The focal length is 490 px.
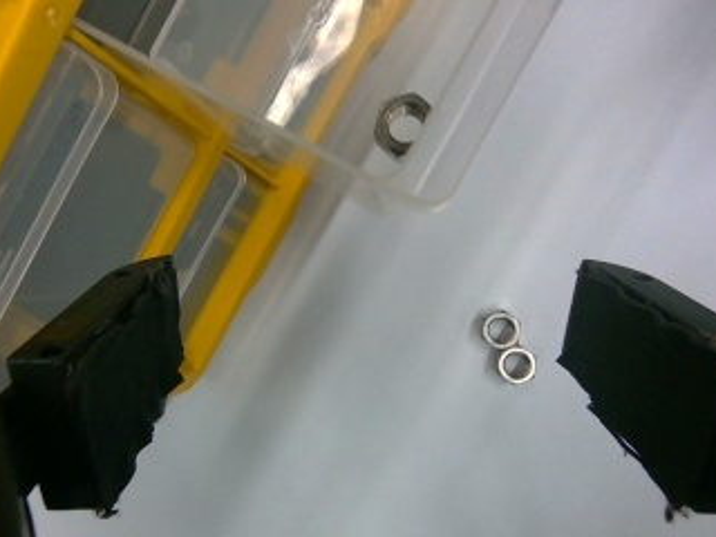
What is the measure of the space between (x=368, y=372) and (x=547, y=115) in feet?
0.616

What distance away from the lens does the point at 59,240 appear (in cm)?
15.1

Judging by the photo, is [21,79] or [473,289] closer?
[21,79]

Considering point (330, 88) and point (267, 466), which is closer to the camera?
point (330, 88)

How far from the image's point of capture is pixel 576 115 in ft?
0.958

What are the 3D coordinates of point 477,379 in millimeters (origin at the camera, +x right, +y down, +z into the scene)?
(71, 66, 293)

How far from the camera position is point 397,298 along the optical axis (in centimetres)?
30.0

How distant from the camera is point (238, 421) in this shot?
0.309 m

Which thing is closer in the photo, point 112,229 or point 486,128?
point 486,128

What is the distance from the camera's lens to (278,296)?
309 mm

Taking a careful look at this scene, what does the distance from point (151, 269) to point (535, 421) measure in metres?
0.260

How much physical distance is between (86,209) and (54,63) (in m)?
0.057

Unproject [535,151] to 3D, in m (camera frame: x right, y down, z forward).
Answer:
(0.105, -0.070, 0.294)

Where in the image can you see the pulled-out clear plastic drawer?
(392, 101)

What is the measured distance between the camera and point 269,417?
30.6 cm

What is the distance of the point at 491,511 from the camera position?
0.289 metres

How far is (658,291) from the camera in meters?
0.084

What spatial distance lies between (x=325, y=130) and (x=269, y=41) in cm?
10.3
